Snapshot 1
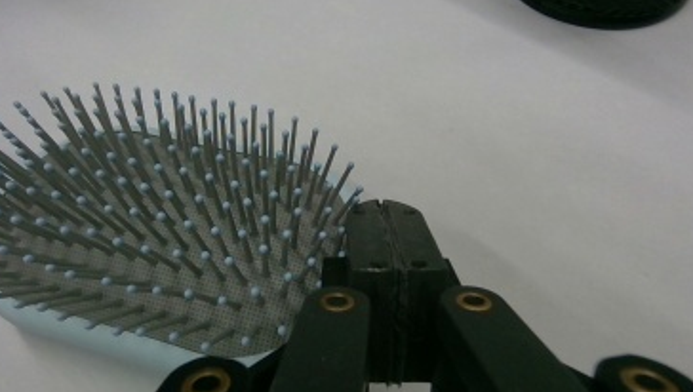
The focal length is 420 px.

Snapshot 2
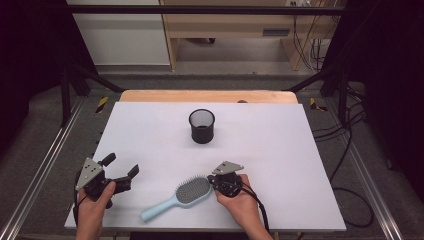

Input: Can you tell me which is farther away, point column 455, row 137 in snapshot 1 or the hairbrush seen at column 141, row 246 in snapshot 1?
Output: Point column 455, row 137 in snapshot 1
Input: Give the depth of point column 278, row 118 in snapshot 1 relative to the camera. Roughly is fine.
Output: 0.16 m
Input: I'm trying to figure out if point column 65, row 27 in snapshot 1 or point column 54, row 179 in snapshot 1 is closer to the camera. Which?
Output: Point column 54, row 179 in snapshot 1
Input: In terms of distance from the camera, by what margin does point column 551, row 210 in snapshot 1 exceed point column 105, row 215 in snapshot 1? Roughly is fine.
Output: 0.04 m
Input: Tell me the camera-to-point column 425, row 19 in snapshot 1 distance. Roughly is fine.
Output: 0.19 m
